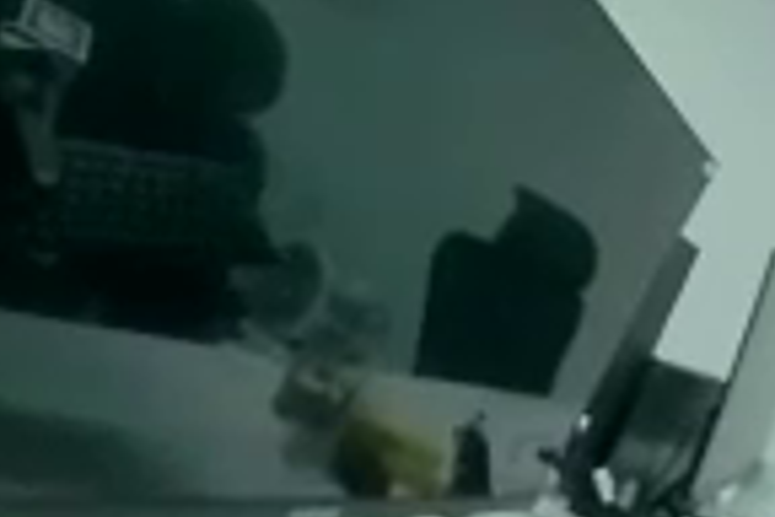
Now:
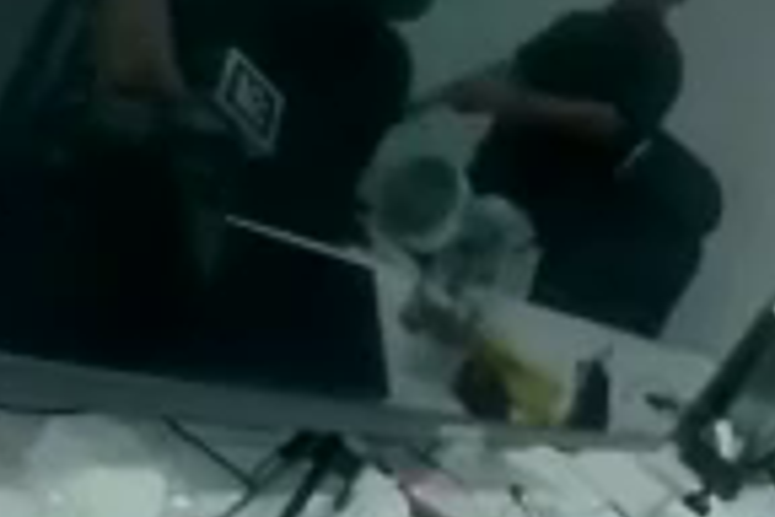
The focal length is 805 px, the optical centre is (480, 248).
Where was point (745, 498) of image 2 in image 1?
out of view
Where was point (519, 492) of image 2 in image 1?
out of view
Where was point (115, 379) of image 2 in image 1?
out of view
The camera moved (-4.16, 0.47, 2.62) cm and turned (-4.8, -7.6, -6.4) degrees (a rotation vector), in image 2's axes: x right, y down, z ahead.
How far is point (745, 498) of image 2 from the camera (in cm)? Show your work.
In image 1: out of view, so can't triangulate
Depth by eye ≈ 101.5 cm
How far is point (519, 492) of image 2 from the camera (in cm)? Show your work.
In image 1: out of view, so can't triangulate
Depth by eye ≈ 71.7 cm
